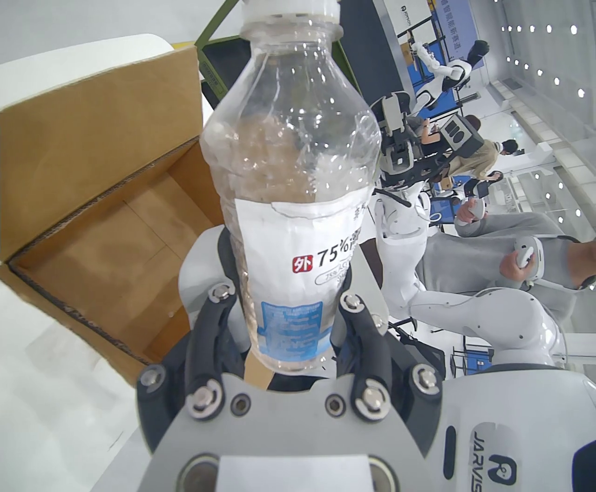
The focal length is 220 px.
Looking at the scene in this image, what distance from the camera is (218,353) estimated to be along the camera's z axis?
7.4 cm

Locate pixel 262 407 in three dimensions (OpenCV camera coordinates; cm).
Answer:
(-0.7, 4.4, 5.9)

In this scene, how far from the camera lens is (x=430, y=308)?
0.544 meters

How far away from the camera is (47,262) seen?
1.049ft

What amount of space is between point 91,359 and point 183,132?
397 mm

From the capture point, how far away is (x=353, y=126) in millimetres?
67

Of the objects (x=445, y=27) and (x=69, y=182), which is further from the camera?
(x=445, y=27)

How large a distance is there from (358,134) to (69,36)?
1.472 meters

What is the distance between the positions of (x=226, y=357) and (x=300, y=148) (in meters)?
0.074

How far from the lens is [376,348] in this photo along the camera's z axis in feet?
0.236

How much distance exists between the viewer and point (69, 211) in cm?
23.4

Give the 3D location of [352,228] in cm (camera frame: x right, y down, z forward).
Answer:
(2.3, -0.7, 8.3)

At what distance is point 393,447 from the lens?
53mm

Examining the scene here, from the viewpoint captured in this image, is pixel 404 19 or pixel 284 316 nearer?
pixel 284 316

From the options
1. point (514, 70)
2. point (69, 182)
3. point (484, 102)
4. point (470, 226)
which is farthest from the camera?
point (484, 102)

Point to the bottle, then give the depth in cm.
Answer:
(288, 162), 6.4 cm

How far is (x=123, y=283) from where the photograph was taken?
0.394m

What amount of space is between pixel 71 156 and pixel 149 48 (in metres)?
0.451
